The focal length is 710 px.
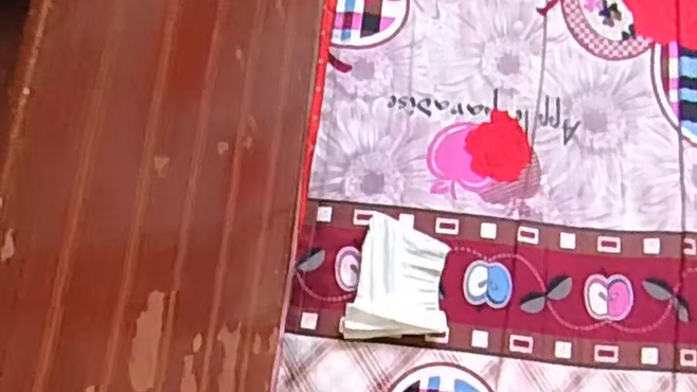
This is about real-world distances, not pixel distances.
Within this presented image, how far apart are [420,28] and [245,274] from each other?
42.6 cm

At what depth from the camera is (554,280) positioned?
84.6 centimetres

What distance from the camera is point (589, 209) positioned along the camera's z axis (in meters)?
0.871

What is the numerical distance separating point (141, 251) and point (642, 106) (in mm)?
658

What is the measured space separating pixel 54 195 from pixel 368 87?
1.613 feet

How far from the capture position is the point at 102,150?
1.743 feet

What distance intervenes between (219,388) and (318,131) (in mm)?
356

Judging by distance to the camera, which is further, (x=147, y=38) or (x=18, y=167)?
(x=147, y=38)

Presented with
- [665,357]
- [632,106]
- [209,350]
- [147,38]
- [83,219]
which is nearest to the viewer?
[83,219]

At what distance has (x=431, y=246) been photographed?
85.0cm

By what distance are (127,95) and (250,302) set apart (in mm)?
254

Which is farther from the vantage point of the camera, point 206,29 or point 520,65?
point 520,65

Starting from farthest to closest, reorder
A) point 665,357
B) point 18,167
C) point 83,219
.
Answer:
point 665,357, point 83,219, point 18,167

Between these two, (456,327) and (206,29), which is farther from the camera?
(456,327)

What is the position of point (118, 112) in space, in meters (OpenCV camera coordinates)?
(-0.178, -0.064, 0.547)

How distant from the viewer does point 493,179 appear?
875 millimetres

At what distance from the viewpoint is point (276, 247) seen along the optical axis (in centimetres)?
77.1

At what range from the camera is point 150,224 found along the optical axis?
579mm

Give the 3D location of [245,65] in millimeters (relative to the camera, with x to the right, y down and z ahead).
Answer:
(-104, -132, 713)

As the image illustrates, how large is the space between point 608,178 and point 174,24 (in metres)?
0.563

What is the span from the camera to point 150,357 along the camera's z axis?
57.5 cm

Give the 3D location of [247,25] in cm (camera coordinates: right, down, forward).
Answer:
(-10.2, -17.2, 71.6)

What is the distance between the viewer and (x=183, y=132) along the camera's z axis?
621 mm
